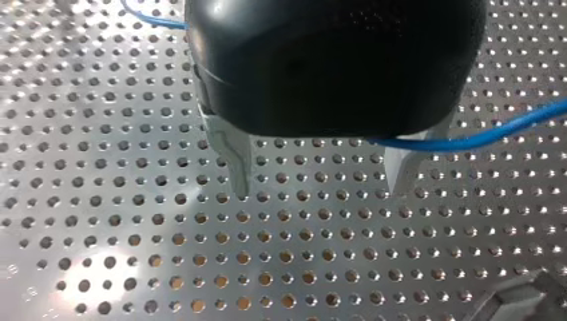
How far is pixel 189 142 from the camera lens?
0.297 meters

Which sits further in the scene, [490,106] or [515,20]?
[515,20]

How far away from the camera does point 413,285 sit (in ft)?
0.860

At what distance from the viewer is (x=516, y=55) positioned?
1.134 ft

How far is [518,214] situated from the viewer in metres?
0.284

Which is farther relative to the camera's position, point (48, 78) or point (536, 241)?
point (48, 78)

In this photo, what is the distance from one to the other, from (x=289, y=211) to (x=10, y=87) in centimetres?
23.3

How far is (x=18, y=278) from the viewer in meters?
0.253

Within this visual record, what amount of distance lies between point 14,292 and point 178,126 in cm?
14.8

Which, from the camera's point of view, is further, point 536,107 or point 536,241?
point 536,107

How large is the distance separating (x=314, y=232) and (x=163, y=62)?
0.181 m

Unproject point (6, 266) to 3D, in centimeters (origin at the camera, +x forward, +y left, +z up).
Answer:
(25.6, 17.7, -5.9)

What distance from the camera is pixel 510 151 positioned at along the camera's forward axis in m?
0.305

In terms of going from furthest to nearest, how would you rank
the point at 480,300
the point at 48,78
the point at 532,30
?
the point at 532,30 > the point at 48,78 > the point at 480,300

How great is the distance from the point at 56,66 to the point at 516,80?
14.56 inches

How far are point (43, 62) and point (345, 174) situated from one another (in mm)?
251

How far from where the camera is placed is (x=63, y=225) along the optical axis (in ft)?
0.879

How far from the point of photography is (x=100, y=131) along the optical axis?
29.9 cm

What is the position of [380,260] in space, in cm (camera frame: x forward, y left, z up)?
(26.7, -6.1, -5.7)

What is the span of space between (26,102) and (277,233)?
213 mm

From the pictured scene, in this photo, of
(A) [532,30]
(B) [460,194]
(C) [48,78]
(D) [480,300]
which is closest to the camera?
(D) [480,300]

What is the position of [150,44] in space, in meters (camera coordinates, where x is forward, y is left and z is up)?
(0.331, 0.112, 0.104)

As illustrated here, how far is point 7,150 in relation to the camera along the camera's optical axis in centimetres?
28.9
